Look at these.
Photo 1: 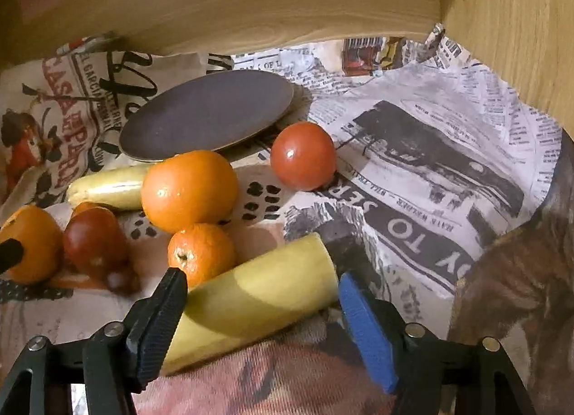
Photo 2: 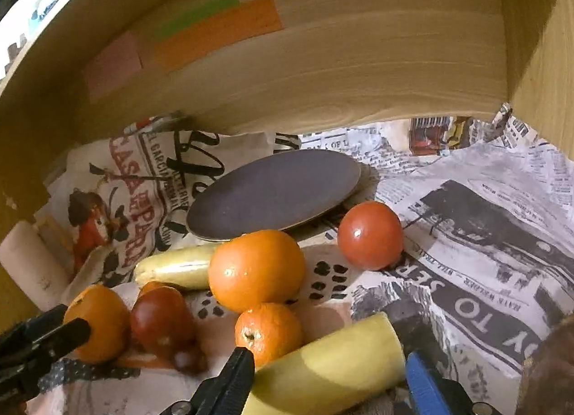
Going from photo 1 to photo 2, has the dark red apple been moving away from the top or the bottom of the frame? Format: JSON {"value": "the top"}
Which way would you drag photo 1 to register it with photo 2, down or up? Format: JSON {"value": "down"}
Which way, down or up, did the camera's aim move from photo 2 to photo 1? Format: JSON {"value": "down"}
